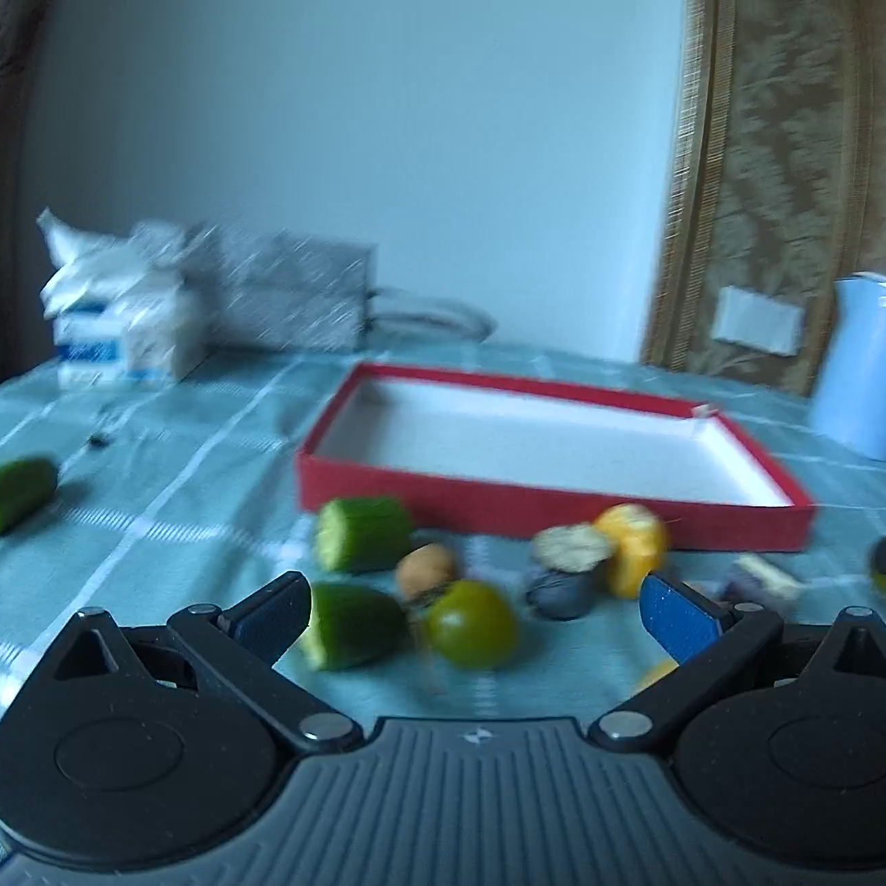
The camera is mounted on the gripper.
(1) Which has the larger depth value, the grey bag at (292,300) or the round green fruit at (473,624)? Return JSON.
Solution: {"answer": "grey bag"}
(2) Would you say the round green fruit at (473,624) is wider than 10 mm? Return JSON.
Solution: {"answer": true}
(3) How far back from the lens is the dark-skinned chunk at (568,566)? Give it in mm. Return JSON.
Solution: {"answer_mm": 207}
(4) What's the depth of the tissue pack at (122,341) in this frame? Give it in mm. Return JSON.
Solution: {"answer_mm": 359}
